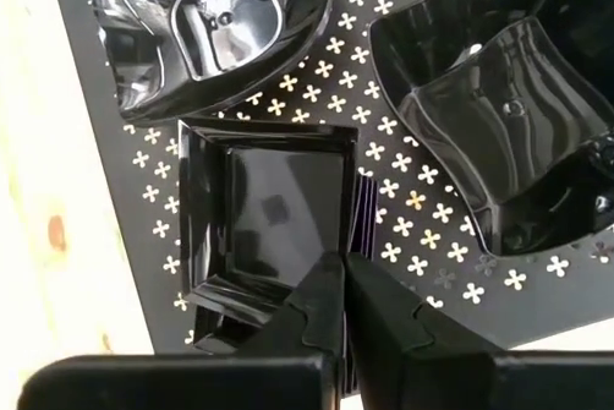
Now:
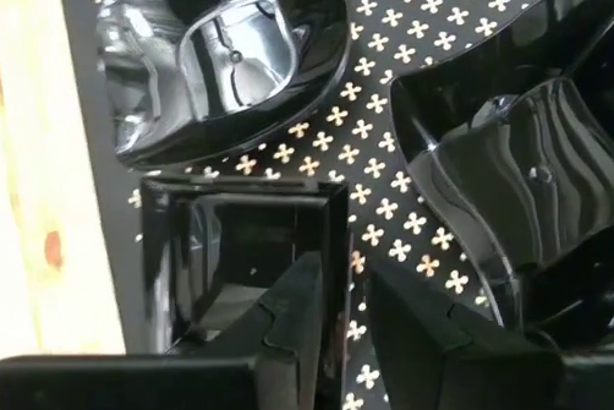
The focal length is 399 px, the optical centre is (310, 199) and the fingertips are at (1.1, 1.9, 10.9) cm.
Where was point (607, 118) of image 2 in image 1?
[572, 53]
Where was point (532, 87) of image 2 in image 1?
[501, 29]
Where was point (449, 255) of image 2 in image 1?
[434, 189]
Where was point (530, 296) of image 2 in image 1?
[507, 218]
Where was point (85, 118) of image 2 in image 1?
[84, 86]
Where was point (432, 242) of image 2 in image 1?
[418, 179]
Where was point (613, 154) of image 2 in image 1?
[579, 86]
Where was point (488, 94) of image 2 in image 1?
[463, 42]
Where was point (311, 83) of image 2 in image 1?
[297, 36]
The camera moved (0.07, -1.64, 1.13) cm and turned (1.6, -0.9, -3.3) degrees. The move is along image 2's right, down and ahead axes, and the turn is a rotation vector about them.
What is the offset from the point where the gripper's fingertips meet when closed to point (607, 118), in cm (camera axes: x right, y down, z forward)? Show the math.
In image 1: (572, 53)
Lens distortion: small
Corrected for the turn = (572, 53) rotated by (-1.6, 0.9, 3.3) degrees = (586, 79)
Parallax in y = 79 - 118 = -39 px
Pixels from centre = 79 - 199 = -120 px
Depth = (focal length * move down - pixels from centre * move ahead) / parallax = (399 * (-1.64) - (-120) * 1.13) / (-39) = (-654.36 - (-135.6)) / (-39) = -518.76 / (-39) = 13.3 cm
Right of the camera ~ 10.1 cm
Down from the camera ~ -2.7 cm
From the fingertips = (right, down, depth) - fingertips = (10.1, -2.7, 13.3) - (1.1, 1.9, 10.9) = (9.0, -4.6, 2.4) cm
Between the fingers? no
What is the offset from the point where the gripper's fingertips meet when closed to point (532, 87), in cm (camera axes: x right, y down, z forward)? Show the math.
In image 1: (501, 29)
Lens distortion: small
Corrected for the turn = (501, 29) rotated by (-1.6, 0.9, 3.3) degrees = (516, 52)
Parallax in y = 52 - 87 = -35 px
Pixels from centre = 52 - 199 = -147 px
Depth = (focal length * move down - pixels from centre * move ahead) / parallax = (399 * (-1.64) - (-147) * 1.13) / (-35) = (-654.36 - (-166.11)) / (-35) = -488.25 / (-35) = 13.9 cm
Right of the camera = (x - centre x) * depth / focal length = (532 - 310) * 13.9 / 399 = 7.7 cm
Down from the camera = (y - centre y) * depth / focal length = (87 - 199) * 13.9 / 399 = -3.9 cm
From the fingertips = (right, down, depth) - fingertips = (7.7, -3.9, 13.9) - (1.1, 1.9, 10.9) = (6.6, -5.8, 3.0) cm
Between the fingers? no
